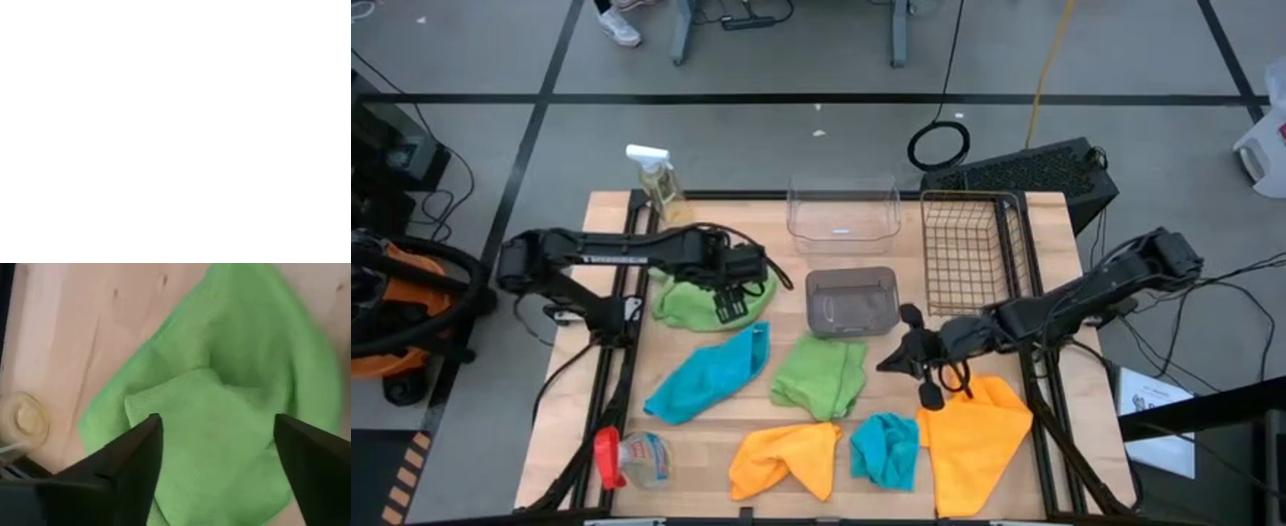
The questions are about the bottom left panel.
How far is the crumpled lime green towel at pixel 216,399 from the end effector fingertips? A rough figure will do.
I'd put it at 8 cm.
